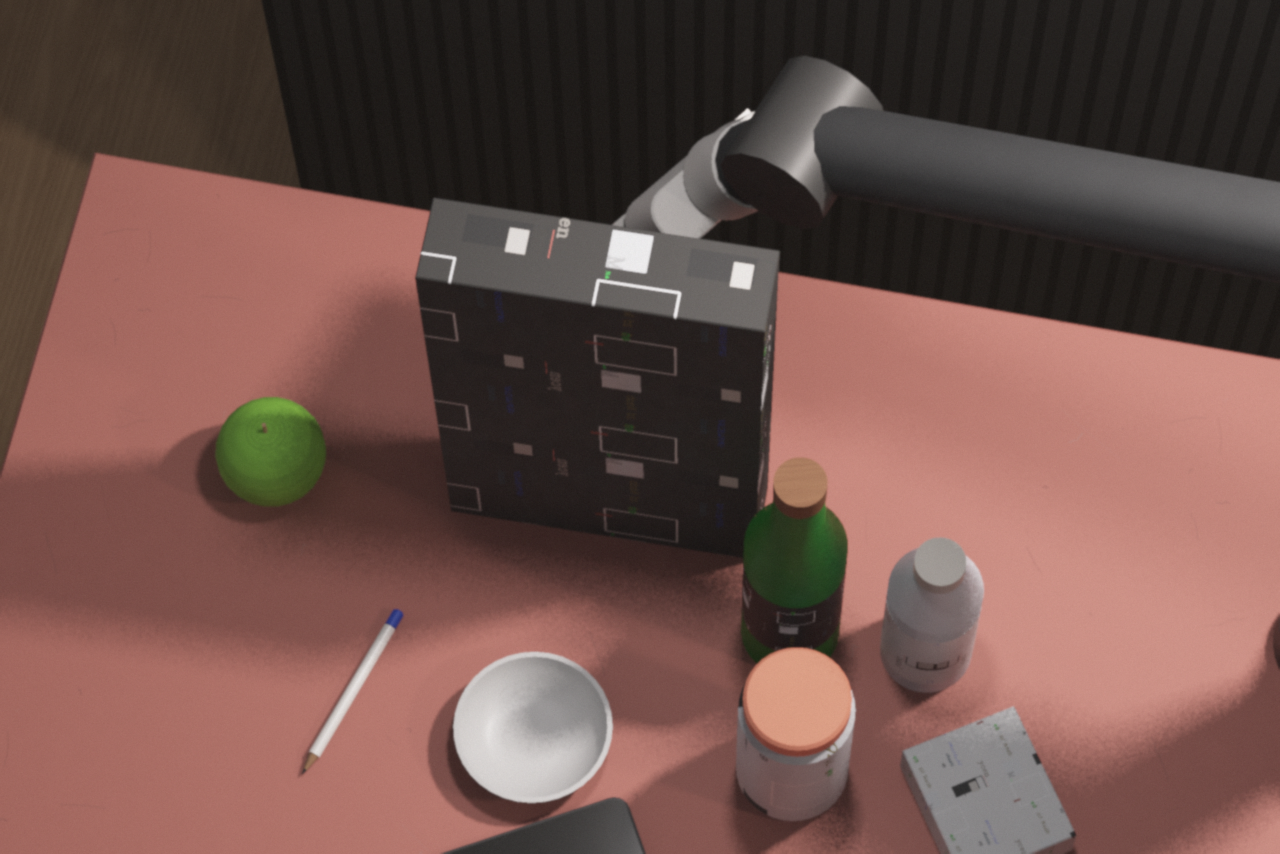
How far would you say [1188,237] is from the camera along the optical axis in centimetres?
185.3

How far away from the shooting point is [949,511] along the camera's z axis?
89.58 inches

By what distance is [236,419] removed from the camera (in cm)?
224.5

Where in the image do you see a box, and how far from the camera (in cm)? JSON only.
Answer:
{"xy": [600, 374], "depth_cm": 205.1}

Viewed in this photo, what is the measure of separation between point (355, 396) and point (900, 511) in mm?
349

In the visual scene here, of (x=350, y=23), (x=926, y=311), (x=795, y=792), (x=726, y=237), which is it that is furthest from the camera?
(x=726, y=237)

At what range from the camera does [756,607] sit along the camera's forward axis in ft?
7.068

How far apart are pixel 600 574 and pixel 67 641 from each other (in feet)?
1.076

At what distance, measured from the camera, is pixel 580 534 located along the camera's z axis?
2.272 metres

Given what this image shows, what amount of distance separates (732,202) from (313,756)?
428 mm

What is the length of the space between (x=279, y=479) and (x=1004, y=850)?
1.607 ft

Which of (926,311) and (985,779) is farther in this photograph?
(926,311)

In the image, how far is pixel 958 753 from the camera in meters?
2.180

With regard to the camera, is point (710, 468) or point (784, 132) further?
point (710, 468)

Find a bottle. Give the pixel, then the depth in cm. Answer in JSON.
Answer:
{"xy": [794, 566], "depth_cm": 209.0}

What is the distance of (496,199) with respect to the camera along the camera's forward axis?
3.084 meters

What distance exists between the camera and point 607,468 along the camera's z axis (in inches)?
85.53

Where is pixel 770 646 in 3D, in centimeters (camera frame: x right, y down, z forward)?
(7.8, 13.1, 219.4)

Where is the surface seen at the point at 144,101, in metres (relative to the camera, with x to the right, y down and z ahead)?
(-0.460, -0.302, 3.415)
